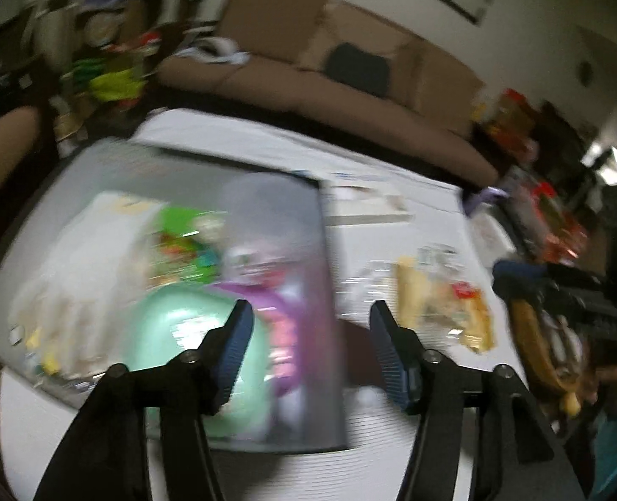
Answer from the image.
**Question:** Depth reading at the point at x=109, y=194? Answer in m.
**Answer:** 0.263m

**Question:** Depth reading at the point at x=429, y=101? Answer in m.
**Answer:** 1.315m

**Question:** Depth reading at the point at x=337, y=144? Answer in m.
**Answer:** 1.063m

